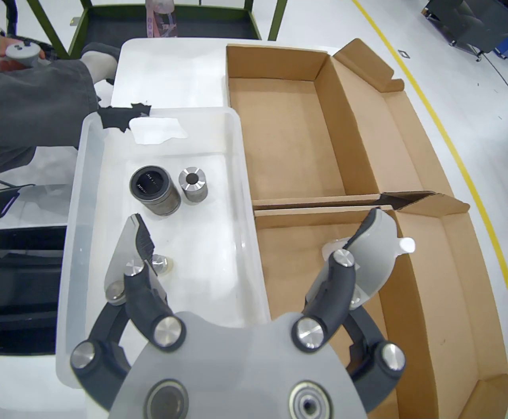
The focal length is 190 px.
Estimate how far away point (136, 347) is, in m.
0.237
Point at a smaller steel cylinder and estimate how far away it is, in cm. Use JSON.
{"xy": [192, 185], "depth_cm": 26.7}
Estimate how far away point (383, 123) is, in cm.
38.9
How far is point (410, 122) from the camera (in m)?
0.435
